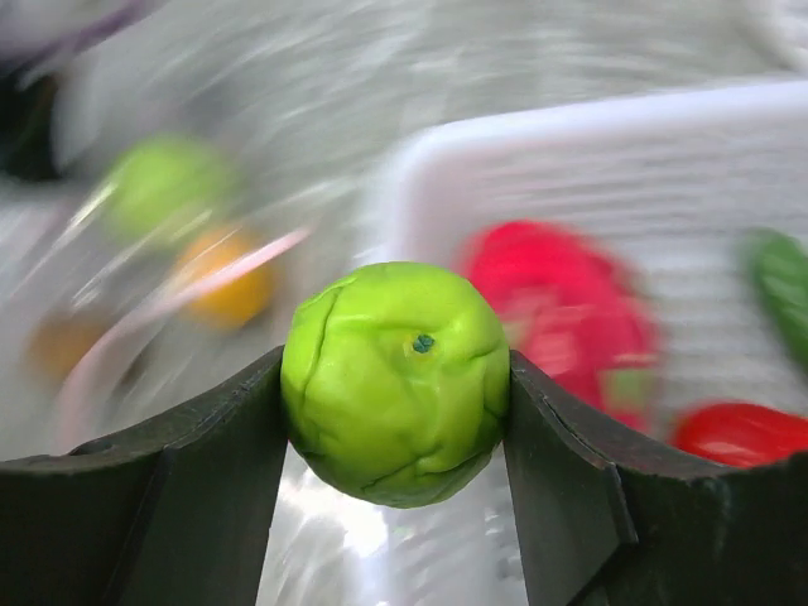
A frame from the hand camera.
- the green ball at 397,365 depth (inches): 4.5
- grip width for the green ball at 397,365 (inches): 2.2
